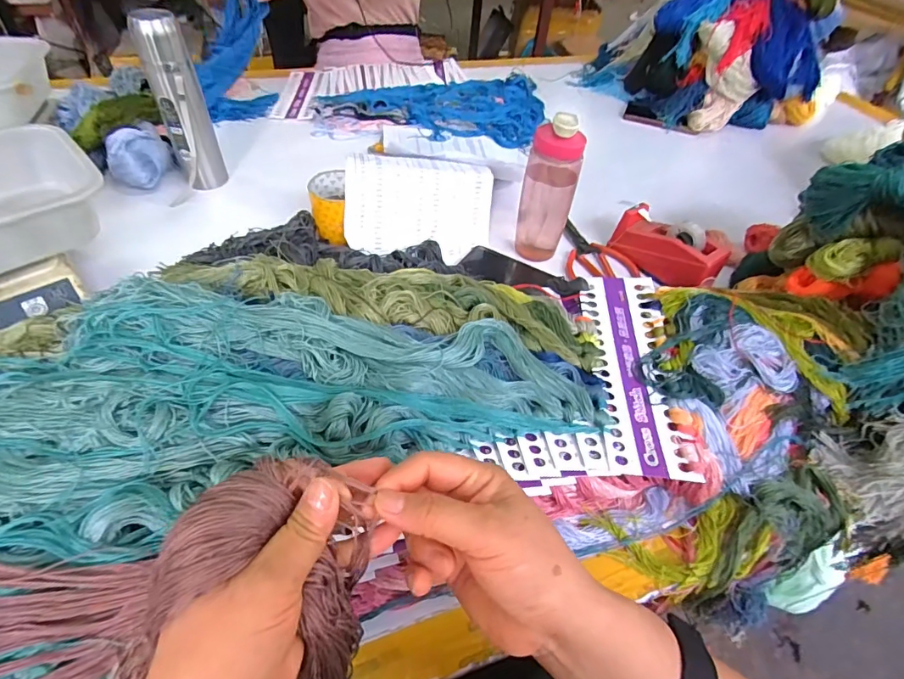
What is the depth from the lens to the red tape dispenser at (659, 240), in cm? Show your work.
Edge pixels: (618, 222), (716, 277)
True span across the view ~ 16.2 cm
Span in pixels = sqrt((716 - 618)**2 + (277 - 222)**2) = 112 px
Focal length ~ 470 px
Distance from the camera = focal length * true span / span in pixels = 470 * 16.2 / 112 = 68.0 cm
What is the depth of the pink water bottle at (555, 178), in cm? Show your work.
Edge pixels: (567, 112), (530, 261)
True span across the view ~ 20.9 cm
Span in pixels = sqrt((567 - 530)**2 + (261 - 112)**2) = 154 px
Distance from the camera = focal length * true span / span in pixels = 470 * 20.9 / 154 = 63.8 cm
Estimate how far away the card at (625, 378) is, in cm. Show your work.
Edge pixels: (607, 278), (658, 478)
True span across the view ~ 21.2 cm
Span in pixels = sqrt((658 - 607)**2 + (478 - 278)**2) = 206 px
Distance from the camera = focal length * true span / span in pixels = 470 * 21.2 / 206 = 48.4 cm
